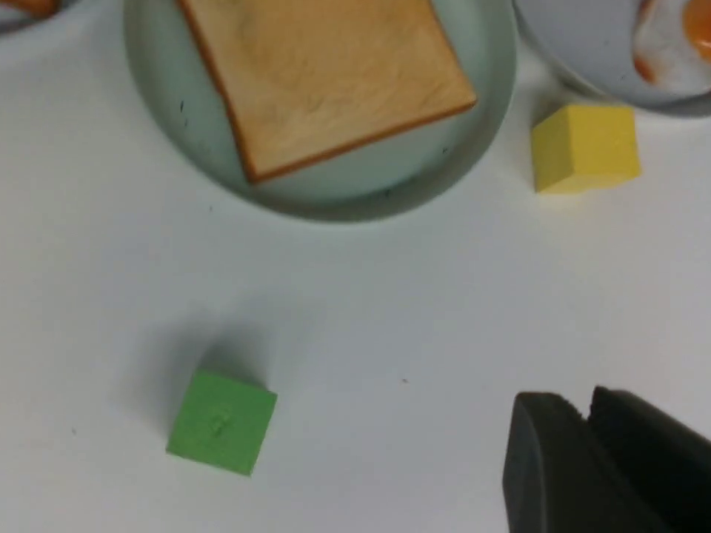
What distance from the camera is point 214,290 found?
0.303m

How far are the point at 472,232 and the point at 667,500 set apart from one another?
25.0 cm

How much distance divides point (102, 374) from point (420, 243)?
0.160 metres

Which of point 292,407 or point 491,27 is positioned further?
point 491,27

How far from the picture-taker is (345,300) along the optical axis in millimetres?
317

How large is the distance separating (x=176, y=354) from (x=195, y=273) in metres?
0.038

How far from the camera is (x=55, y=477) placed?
27.4cm

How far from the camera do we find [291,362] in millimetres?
306

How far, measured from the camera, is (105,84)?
12.00 inches

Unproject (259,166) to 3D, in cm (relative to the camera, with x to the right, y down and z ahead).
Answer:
(-4.3, -4.4, 29.6)

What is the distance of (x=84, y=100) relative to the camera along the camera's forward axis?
301 mm

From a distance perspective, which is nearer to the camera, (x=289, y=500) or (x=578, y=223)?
(x=289, y=500)

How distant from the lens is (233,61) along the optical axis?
30.2cm

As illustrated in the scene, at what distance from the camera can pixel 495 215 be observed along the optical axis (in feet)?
1.125

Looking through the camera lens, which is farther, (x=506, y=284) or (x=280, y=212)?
(x=506, y=284)

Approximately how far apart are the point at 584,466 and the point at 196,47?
0.922ft

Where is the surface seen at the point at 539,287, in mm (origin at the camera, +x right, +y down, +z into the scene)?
(92, 11, 343)

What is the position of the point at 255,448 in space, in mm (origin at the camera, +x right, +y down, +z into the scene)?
(-40, 73, 263)

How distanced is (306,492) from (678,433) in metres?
0.226

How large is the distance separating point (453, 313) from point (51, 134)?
0.205 meters

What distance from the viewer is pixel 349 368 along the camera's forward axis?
31.3 cm
